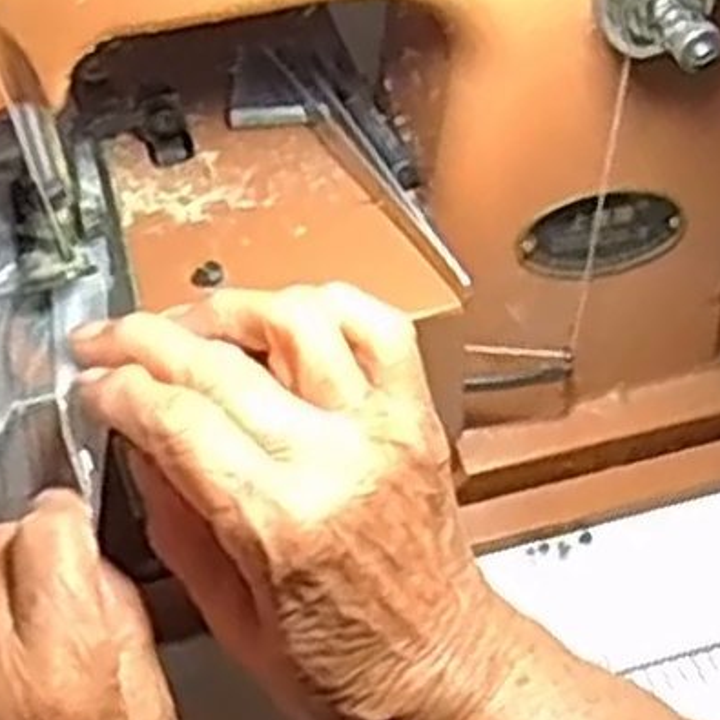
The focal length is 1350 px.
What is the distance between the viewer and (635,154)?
0.404 metres

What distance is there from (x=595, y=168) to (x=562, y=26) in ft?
0.163

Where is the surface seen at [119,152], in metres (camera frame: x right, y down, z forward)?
(-0.082, -0.071, 0.460)

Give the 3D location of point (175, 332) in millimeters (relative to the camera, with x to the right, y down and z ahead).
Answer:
(-51, -8, 376)

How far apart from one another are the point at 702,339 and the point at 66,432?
0.724ft

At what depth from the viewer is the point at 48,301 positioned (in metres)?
0.407

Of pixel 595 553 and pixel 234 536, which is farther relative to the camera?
pixel 595 553

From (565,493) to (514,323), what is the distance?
0.212 feet

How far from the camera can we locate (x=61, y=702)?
331mm

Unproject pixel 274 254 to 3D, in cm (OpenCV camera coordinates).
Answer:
(-2.7, -3.3, 42.0)

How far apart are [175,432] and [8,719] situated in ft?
0.259

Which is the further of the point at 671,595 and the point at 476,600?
the point at 671,595

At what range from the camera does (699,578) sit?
0.440 m

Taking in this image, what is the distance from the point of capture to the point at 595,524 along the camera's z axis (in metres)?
0.459

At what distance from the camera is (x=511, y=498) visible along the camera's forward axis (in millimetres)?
460

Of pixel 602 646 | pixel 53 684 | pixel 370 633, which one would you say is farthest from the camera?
pixel 602 646

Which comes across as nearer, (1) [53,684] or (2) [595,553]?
(1) [53,684]

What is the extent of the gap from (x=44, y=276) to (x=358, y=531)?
12.9 centimetres

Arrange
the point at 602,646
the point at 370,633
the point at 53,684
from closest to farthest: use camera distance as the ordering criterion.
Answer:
the point at 53,684, the point at 370,633, the point at 602,646

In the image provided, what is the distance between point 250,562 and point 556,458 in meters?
0.153

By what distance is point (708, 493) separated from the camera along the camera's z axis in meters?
0.466

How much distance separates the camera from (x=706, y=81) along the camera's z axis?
1.285ft

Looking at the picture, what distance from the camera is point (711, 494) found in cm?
46.4
